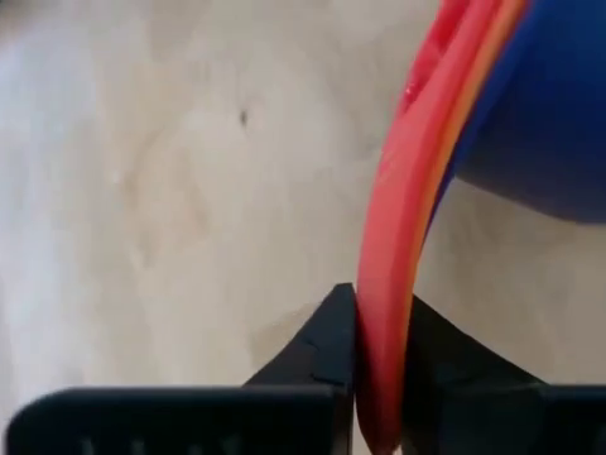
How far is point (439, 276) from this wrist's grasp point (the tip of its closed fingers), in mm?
48

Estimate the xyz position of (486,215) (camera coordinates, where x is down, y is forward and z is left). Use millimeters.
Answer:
(-4, 141, -66)

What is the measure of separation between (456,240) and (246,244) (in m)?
0.09

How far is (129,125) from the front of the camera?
223mm

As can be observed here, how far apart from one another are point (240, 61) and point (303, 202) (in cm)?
7.9

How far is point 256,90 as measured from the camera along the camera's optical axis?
19.2 centimetres

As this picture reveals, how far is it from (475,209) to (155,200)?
0.15m

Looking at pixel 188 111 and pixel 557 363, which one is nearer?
pixel 557 363

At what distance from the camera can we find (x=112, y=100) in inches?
9.11

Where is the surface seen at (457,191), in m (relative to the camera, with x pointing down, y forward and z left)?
(-0.013, 0.147, -0.057)

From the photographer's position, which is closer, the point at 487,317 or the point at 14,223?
the point at 487,317

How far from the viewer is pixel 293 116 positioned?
0.595 feet

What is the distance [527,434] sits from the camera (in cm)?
3.8

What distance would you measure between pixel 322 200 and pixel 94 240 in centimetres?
12.9

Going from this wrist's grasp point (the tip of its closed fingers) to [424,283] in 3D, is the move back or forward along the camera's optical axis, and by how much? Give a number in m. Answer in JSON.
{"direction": "forward", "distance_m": 0.039}

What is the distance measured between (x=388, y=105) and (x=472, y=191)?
49 mm

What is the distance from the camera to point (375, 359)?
0.07m

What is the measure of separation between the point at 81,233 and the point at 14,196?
6.4 cm

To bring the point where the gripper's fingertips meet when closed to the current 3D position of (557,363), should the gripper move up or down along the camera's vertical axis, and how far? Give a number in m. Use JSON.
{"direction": "down", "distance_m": 0.024}

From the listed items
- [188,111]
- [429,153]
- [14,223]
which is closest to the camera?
[429,153]

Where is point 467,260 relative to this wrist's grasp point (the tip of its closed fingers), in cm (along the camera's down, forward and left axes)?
(-0.8, 3.3, -4.0)

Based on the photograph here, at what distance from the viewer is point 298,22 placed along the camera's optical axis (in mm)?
188

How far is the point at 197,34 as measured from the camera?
213mm

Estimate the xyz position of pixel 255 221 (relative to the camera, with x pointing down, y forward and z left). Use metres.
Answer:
(-0.002, 0.181, 0.020)

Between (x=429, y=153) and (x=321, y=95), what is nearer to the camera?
(x=429, y=153)

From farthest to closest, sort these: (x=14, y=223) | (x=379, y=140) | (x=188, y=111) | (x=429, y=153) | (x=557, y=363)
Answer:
(x=14, y=223) → (x=188, y=111) → (x=379, y=140) → (x=557, y=363) → (x=429, y=153)

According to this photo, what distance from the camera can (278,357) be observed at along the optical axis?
0.07 metres
